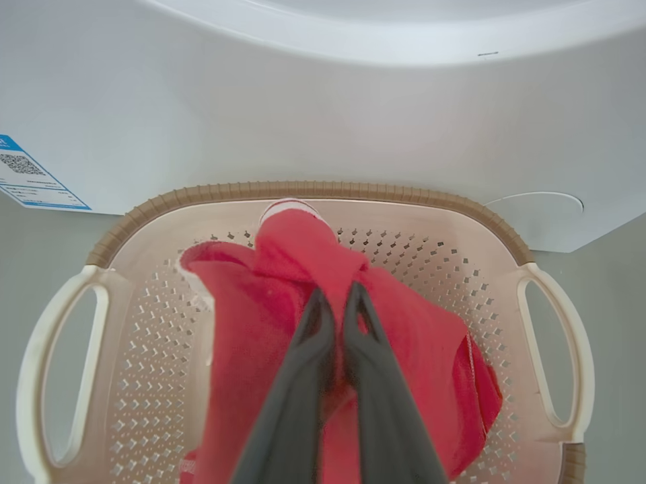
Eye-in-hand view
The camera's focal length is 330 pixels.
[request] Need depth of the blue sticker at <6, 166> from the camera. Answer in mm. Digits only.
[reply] 247
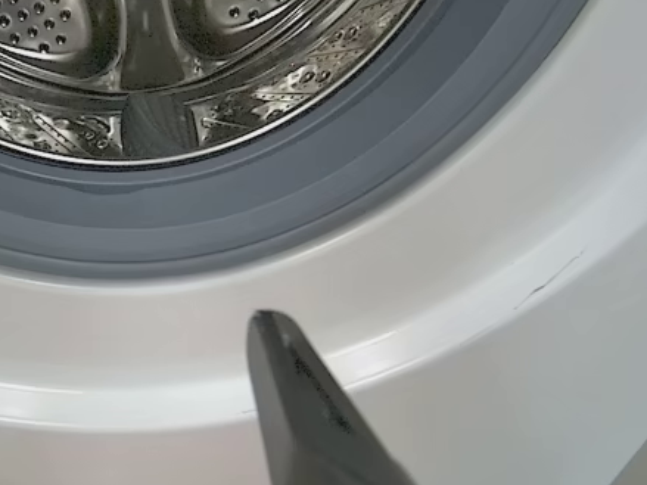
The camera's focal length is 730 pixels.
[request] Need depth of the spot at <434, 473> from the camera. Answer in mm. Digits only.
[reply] 398
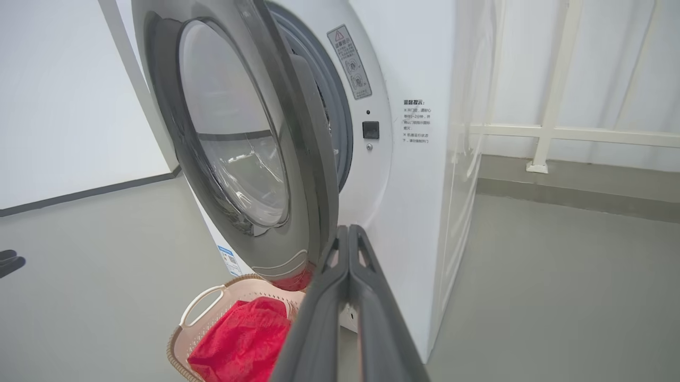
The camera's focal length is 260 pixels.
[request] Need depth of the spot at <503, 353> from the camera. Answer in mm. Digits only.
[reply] 474
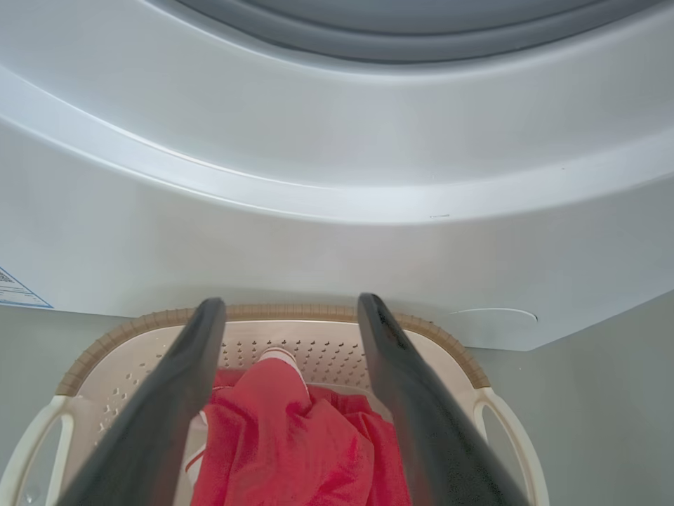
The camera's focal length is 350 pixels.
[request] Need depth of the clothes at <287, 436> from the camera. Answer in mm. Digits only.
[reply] 180
